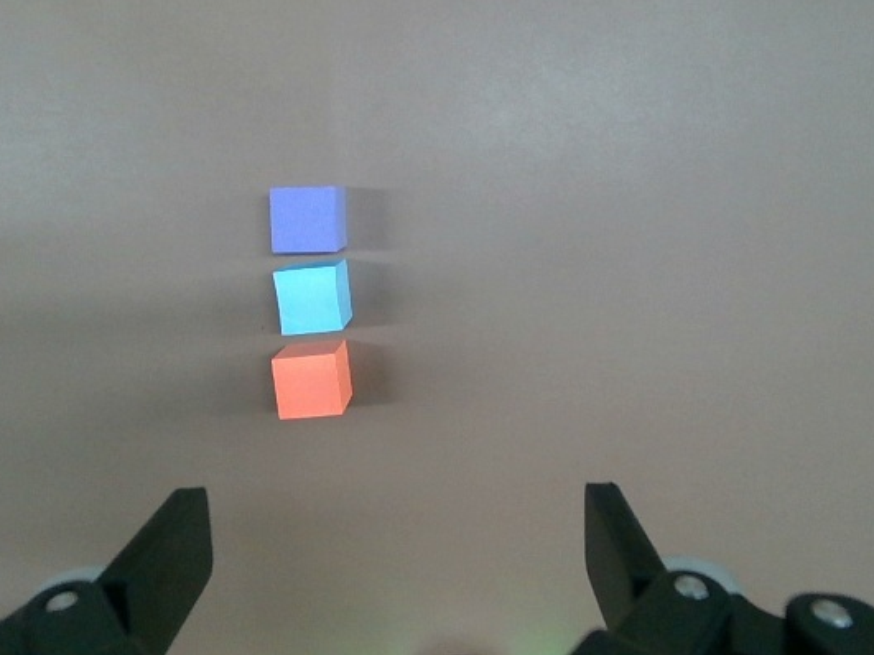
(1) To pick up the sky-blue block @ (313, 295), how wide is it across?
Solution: 7 cm.
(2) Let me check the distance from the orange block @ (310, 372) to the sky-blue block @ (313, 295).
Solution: 7 cm.
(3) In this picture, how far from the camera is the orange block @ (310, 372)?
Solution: 61 cm.
